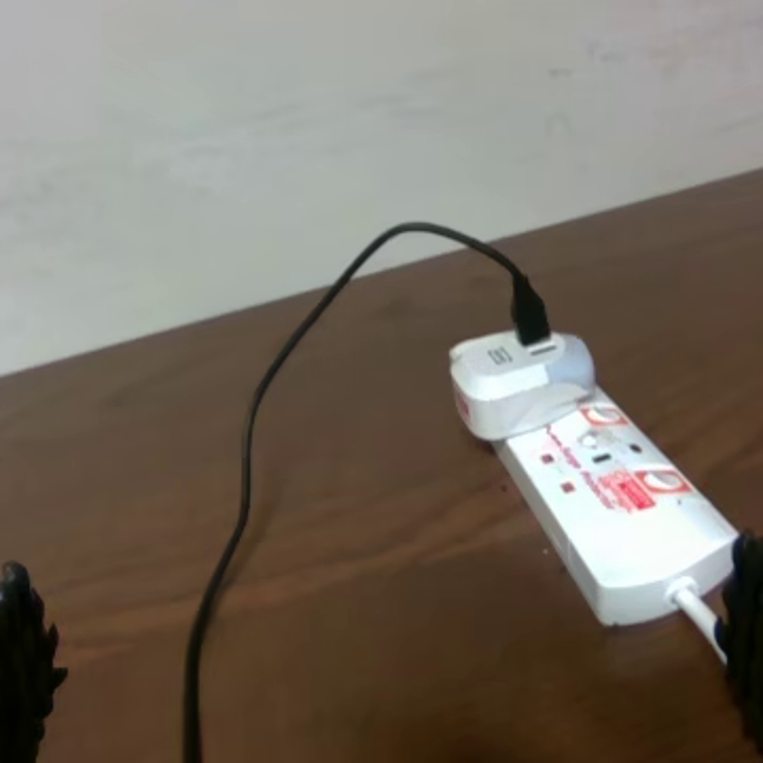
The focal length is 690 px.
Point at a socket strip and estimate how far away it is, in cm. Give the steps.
Pixel: (639, 533)
Edge pixels: (553, 546), (679, 470)
Size in the image = sqrt((679 - 553)^2 + (546 - 470)^2) = 147 px
Real size: about 6.4 cm
Depth = focal length * real size / size in the image = 690 * 6.4 / 147 = 30.0 cm
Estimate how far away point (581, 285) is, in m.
0.524
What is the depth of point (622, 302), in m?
0.489
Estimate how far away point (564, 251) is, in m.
0.580
